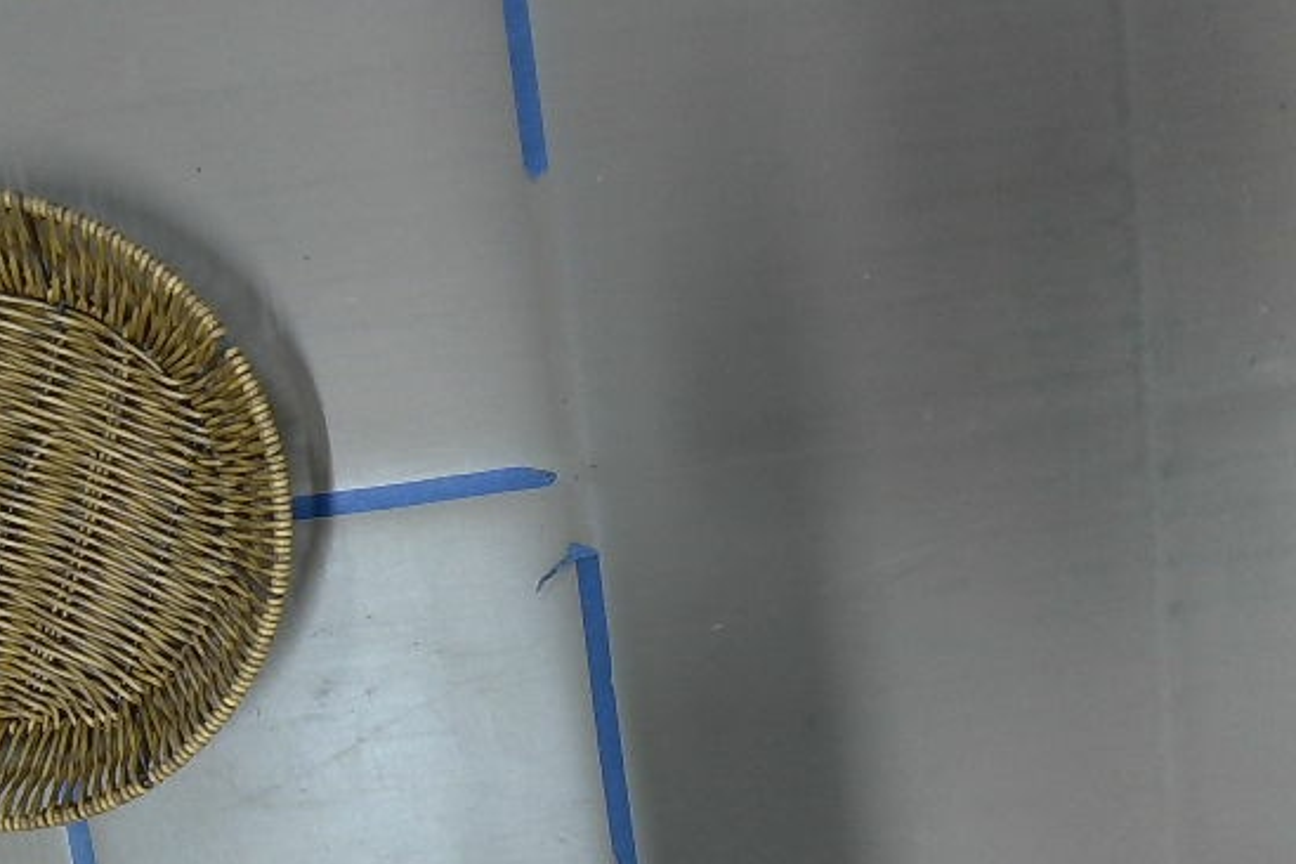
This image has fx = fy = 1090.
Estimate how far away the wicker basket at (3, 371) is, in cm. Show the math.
Physical span ≈ 24.6 cm
Edges: (37, 199), (37, 825)
Span in the image = 825 - 199 = 626 px
Distance = focal length * physical span / span in the image = 1090 * 24.6 / 626 = 42.8 cm
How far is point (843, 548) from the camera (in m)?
0.458
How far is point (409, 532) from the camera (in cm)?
46.0
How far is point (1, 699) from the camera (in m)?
0.466
